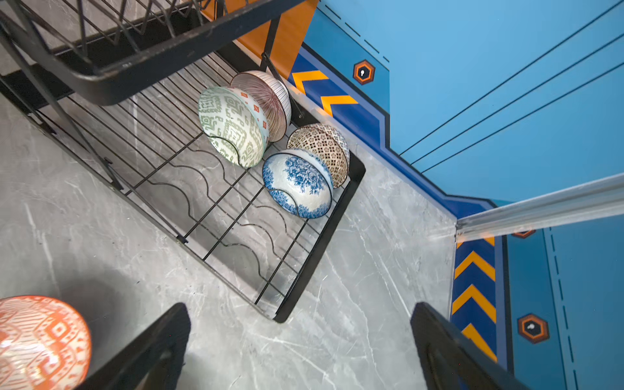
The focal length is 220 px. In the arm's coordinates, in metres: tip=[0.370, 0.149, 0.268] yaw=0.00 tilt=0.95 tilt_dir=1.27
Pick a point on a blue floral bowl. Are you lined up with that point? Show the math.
Blue floral bowl: at (295, 174)
Spot straight below the gripper: (232, 300)
Gap right in the picture ≈ 0.078 m
Gap up in the picture ≈ 0.183 m
Picture right, in the arm's axes = (cos(yaw), sin(yaw)) = (cos(0.00), sin(0.00)) = (1.000, 0.000)
Picture up, in the arm's axes = (-sin(yaw), cos(yaw)) = (0.000, 1.000)
Move = gap right × picture right + gap up × picture up = 0.078 × (1.000, 0.000) + 0.183 × (0.000, 1.000) = (0.078, 0.183) m
Target = tip + move = (0.370, 0.149) + (0.078, 0.183) = (0.448, 0.332) m
Length of the move = √(0.078² + 0.183²) = 0.199 m
Lined up (within 0.02 m)? 0.199 ≥ 0.02, so no
